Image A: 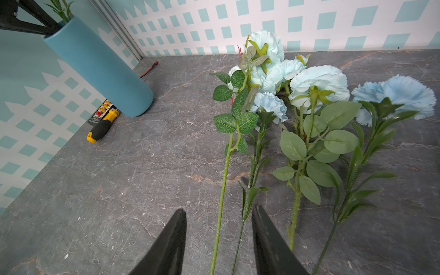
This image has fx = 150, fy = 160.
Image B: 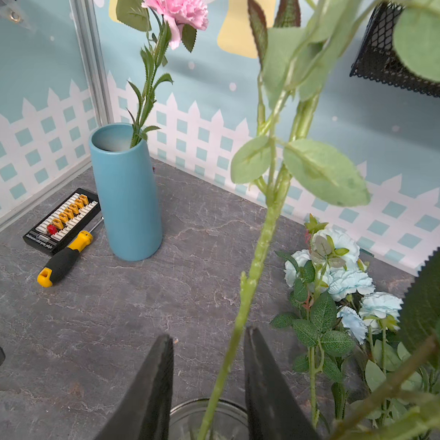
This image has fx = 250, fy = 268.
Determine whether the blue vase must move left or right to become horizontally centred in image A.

right

